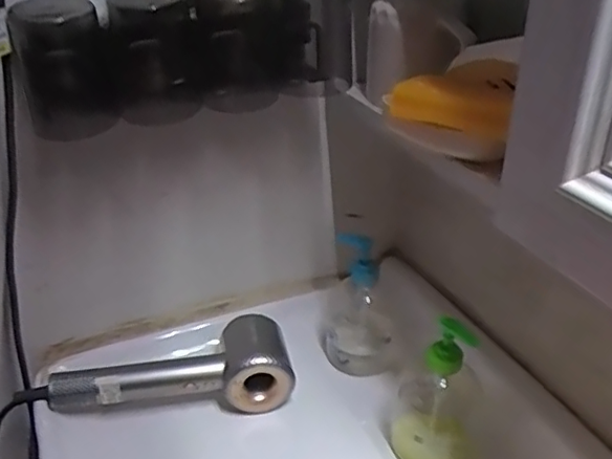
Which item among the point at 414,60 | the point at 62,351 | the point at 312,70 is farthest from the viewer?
the point at 62,351

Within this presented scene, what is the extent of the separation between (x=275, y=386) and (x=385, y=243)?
0.868 ft

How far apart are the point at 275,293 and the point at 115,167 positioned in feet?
1.005

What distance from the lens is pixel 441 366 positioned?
0.563m

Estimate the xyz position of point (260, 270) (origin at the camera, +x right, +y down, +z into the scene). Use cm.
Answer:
(-5.9, 5.4, 79.6)

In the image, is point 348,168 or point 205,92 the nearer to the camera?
point 205,92

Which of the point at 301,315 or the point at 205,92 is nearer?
the point at 205,92

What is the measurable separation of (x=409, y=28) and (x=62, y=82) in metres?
0.307

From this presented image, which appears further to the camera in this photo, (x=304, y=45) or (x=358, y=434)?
(x=358, y=434)

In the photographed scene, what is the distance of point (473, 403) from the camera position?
0.581m

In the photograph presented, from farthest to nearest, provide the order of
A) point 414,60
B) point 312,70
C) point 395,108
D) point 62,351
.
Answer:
point 62,351, point 312,70, point 414,60, point 395,108

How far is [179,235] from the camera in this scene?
718mm

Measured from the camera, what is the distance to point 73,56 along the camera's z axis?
1.671 feet

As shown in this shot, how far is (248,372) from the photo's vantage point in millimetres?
638

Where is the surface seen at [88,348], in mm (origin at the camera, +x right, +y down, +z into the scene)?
(-259, 142, 722)

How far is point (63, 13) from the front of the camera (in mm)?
473

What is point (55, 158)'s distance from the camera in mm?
516

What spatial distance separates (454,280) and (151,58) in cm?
42.3

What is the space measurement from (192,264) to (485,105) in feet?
1.377

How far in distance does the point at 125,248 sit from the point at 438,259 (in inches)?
14.50

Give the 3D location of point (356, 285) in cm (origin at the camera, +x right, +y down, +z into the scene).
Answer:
(5.7, 6.4, 69.6)

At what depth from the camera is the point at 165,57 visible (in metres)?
0.540

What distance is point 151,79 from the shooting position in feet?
1.814
